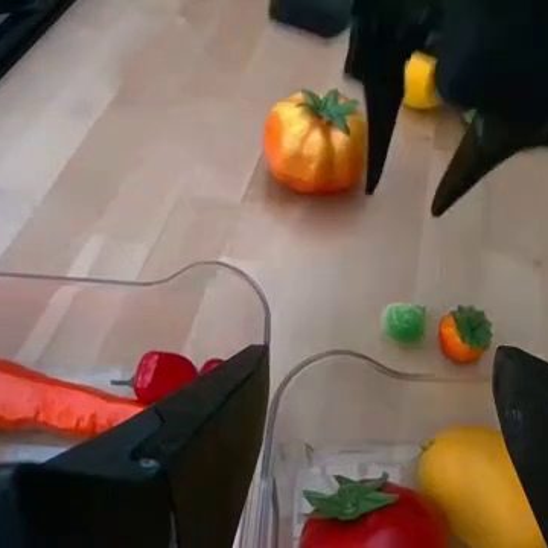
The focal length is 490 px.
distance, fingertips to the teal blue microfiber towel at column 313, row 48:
no teal blue microfiber towel visible
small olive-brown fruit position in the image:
no small olive-brown fruit visible
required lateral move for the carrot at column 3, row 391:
left
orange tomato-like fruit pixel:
column 314, row 140
